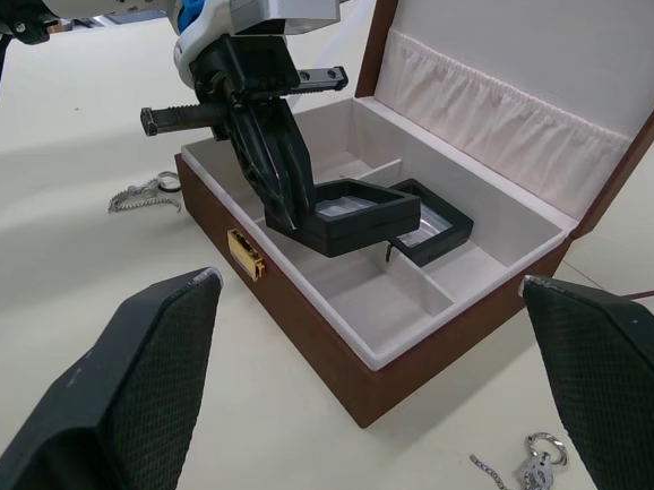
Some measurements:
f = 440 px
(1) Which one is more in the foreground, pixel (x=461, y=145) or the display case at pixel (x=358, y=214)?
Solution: the display case at pixel (x=358, y=214)
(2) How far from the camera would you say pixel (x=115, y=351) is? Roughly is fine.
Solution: 0.06 meters
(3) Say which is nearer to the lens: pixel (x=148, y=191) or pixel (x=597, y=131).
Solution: pixel (x=597, y=131)
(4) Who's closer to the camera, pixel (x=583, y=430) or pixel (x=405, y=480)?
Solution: pixel (x=583, y=430)
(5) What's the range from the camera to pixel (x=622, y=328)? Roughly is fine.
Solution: 0.07 meters
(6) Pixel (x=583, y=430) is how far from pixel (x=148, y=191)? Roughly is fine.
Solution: 0.36 meters
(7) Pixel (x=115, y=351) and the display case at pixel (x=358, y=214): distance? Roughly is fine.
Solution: 0.18 meters
